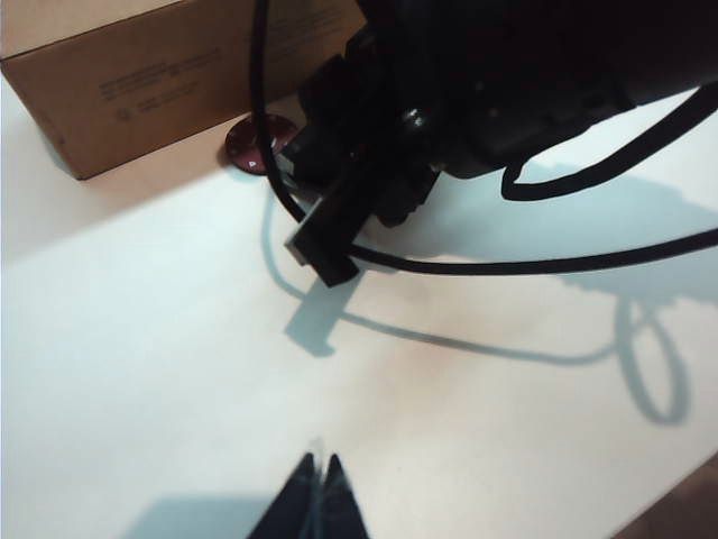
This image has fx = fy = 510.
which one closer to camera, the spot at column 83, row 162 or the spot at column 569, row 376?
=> the spot at column 569, row 376
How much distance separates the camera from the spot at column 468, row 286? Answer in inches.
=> about 8.8 inches
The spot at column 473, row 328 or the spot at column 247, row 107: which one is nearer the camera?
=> the spot at column 473, row 328
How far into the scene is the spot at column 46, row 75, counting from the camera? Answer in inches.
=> about 7.9 inches
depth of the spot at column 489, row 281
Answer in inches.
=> about 8.9 inches
